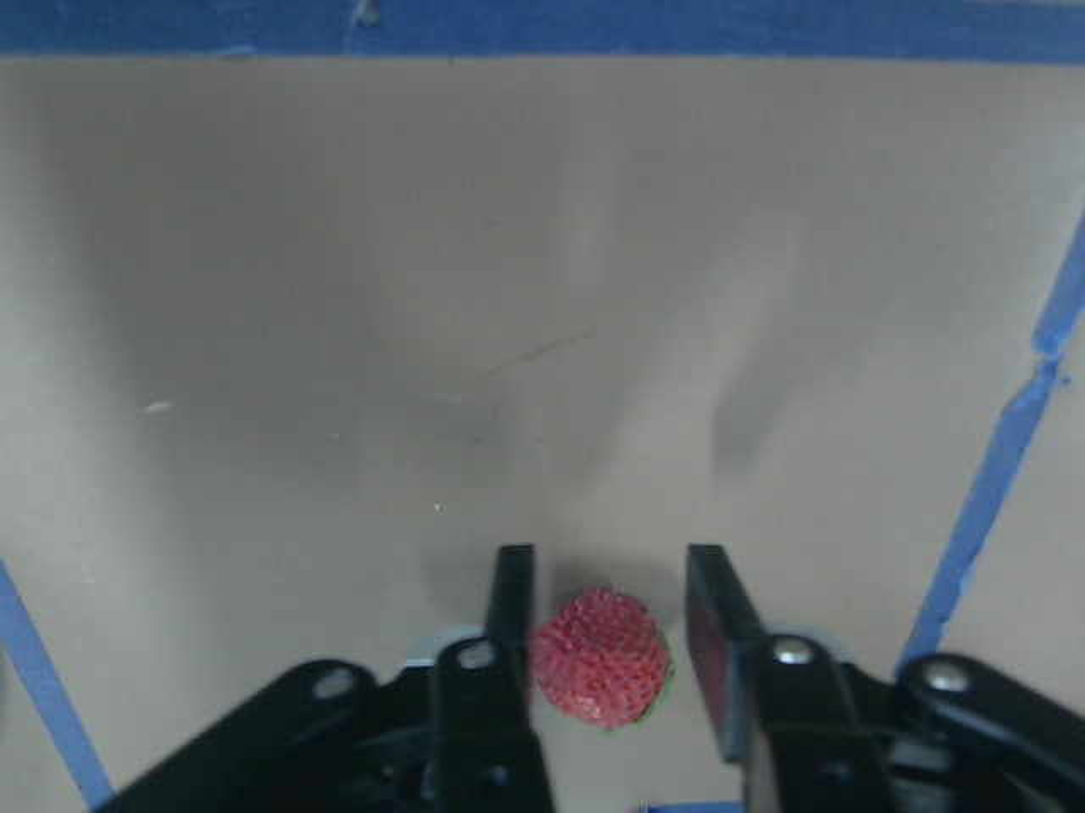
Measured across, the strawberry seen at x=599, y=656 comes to 1.2 inches.
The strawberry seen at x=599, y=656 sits 6.8 inches from the camera.
